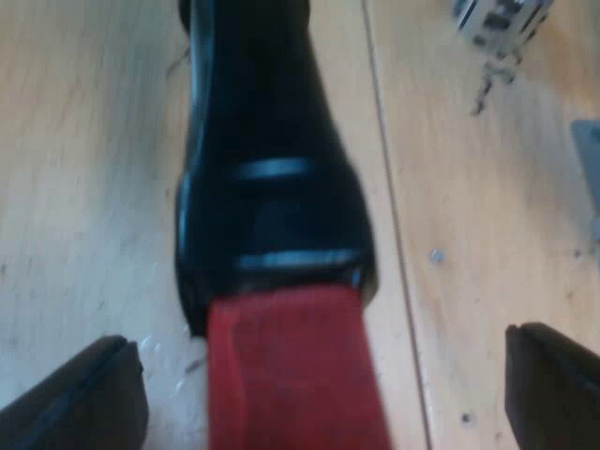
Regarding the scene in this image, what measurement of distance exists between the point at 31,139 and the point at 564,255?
248 millimetres

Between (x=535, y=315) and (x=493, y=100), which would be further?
(x=493, y=100)

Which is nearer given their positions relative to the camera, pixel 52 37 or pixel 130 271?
pixel 130 271

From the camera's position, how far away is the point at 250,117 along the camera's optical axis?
90 millimetres

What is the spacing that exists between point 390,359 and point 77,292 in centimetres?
13.2

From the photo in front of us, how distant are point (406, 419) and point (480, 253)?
83mm

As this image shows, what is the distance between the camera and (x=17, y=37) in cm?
27.1

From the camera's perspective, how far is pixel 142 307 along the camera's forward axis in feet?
0.768

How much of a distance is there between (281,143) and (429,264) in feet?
0.600

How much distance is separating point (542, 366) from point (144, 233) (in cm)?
18.2

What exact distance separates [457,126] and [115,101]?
6.53 inches

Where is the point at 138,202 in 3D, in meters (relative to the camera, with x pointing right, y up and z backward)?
(-0.074, 0.016, -0.250)

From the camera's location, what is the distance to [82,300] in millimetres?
232

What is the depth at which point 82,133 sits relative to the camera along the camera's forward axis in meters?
0.258

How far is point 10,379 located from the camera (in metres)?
0.218

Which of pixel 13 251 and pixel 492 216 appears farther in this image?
pixel 492 216

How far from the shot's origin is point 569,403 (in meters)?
0.095

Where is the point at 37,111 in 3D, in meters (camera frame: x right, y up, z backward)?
(-0.122, 0.058, -0.259)

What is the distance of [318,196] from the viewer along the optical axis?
8.2cm

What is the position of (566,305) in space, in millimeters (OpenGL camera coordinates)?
(117, -30, -259)

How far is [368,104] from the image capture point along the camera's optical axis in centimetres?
28.4
